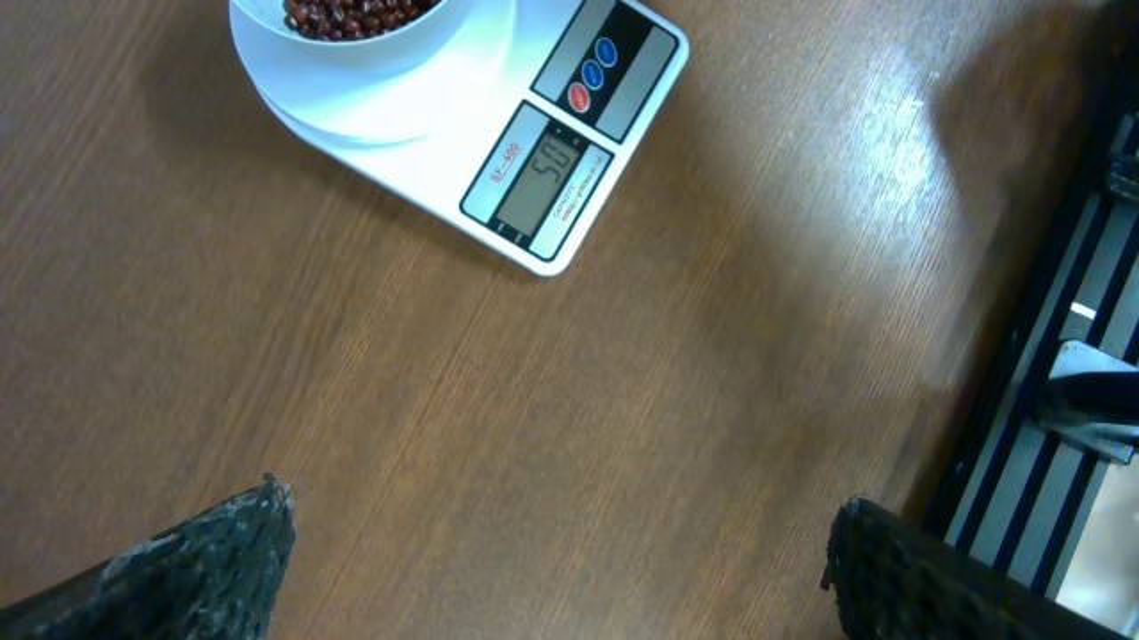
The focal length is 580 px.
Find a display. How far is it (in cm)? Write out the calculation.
Pixel: (556, 157)
Endpoints: (513, 226), (563, 142)
Size in pixels = √((563 - 513)² + (226 - 142)²) = 98 px
Physical size ≈ 5.1 cm
Depth = focal length × physical size / size in pixels = 580 × 5.1 / 98 = 30.2 cm
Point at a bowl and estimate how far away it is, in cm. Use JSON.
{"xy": [394, 52], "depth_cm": 25.0}
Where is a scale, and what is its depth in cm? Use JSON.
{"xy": [495, 134], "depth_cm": 29.6}
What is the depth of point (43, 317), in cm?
30.9
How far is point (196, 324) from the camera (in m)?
0.309
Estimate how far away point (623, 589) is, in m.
0.295
